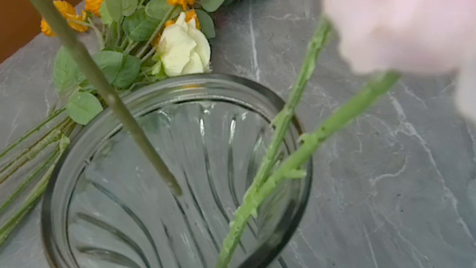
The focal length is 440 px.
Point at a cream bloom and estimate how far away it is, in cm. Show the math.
Position in the image: (184, 50)
Opposite edges: (158, 53), (206, 39)
Span in the image = √((206 − 158)² + (53 − 39)²) = 50 px
Physical span ≈ 5.6 cm
Depth = focal length × physical span ÷ span in the image = 440 × 5.6 ÷ 50 = 49.3 cm
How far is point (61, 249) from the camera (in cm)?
15.4
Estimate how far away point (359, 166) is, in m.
0.40
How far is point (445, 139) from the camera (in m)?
0.40
